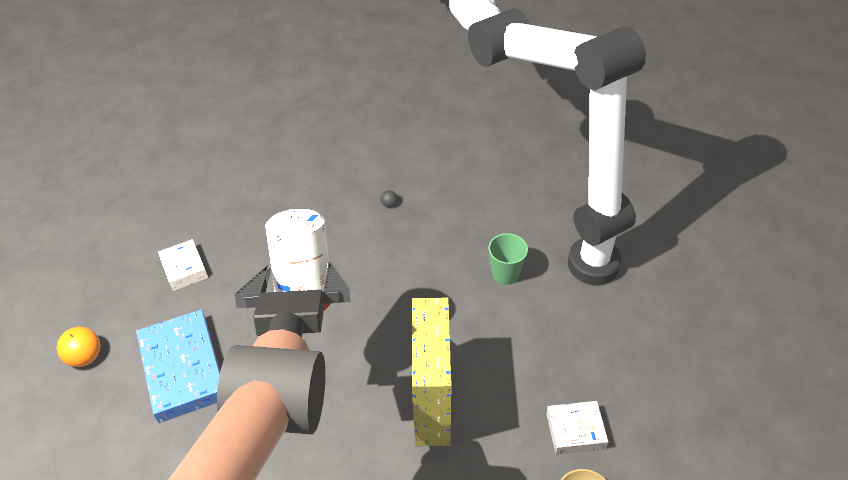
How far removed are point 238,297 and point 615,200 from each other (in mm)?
684

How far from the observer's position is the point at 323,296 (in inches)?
42.66

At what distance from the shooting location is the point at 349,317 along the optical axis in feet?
4.896

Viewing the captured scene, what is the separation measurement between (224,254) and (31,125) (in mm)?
653

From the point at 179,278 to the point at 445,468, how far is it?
63.1cm

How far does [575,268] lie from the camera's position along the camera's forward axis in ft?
4.992

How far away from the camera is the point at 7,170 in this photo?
1762mm

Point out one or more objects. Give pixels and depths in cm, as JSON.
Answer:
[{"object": "cup", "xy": [507, 252], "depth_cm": 154.2}, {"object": "jar", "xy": [298, 250], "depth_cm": 112.5}]

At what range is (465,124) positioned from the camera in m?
1.832

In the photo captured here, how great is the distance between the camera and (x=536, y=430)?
133.8cm

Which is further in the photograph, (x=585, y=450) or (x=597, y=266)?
(x=597, y=266)

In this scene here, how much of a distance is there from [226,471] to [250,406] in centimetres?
8.5

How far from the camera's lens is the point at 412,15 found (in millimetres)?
2112

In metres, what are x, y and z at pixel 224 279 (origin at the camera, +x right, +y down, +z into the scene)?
(-0.393, 0.078, 1.555)

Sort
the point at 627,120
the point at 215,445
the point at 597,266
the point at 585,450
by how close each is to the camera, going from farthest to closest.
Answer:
1. the point at 627,120
2. the point at 597,266
3. the point at 585,450
4. the point at 215,445

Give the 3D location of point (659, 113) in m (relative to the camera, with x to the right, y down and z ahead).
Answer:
(0.550, -0.295, 1.845)

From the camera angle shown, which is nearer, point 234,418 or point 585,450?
point 234,418

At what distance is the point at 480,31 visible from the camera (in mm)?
1325
